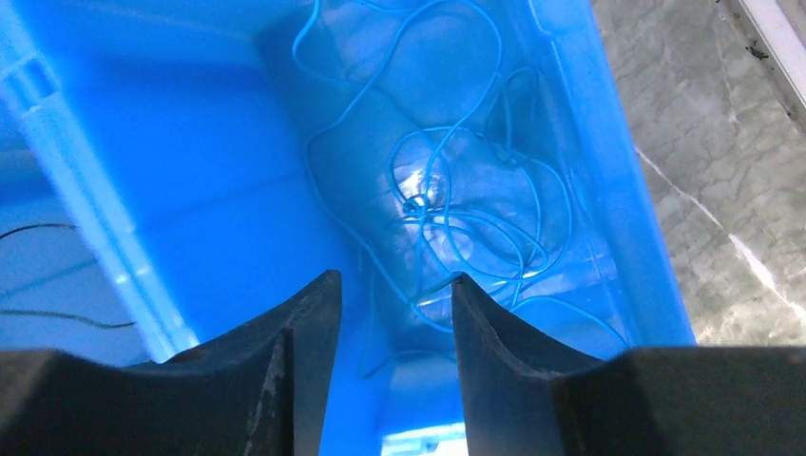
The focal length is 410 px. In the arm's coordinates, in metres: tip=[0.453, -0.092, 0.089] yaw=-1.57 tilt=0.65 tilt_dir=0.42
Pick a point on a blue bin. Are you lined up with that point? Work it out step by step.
Blue bin: at (211, 137)
Spot straight below the gripper: (443, 222)
Error right in the picture: about -0.088 m
Error up in the picture: about 0.047 m
Picture right, in the arm's axes = (cos(yaw), sin(yaw)) = (cos(-1.57), sin(-1.57)) = (0.001, -1.000)
Picture up, in the arm's axes = (-sin(yaw), cos(yaw)) = (1.000, 0.001)
Move = error right * picture right + error up * picture up = -0.088 * (0.001, -1.000) + 0.047 * (1.000, 0.001) = (0.047, 0.088) m
Goal = tip + move = (0.453, -0.092) + (0.047, 0.088) = (0.500, -0.004) m
Length of the move = sqrt(0.047^2 + 0.088^2) = 0.100 m
Lined up (within 0.02 m)? 0.100 >= 0.02, so no
